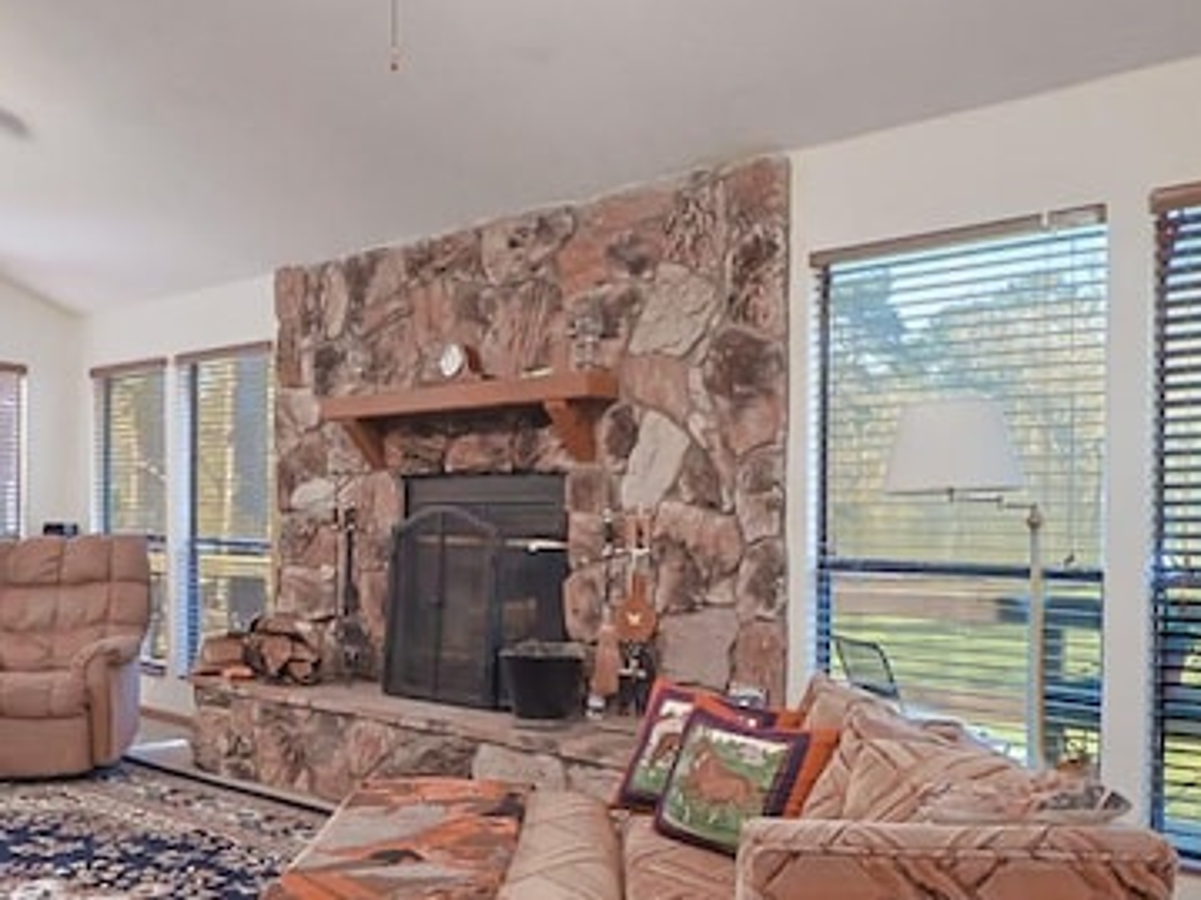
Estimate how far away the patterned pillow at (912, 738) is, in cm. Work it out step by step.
Edge pixels: (799, 815), (967, 734)
Real size ≈ 39.4 cm
Size in the image = √((967 - 799)² + (815 - 734)²) = 187 px
Focal length ≈ 1130 px
Distance from the camera = focal length × real size / size in the image = 1130 × 39.4 / 187 = 238.1 cm
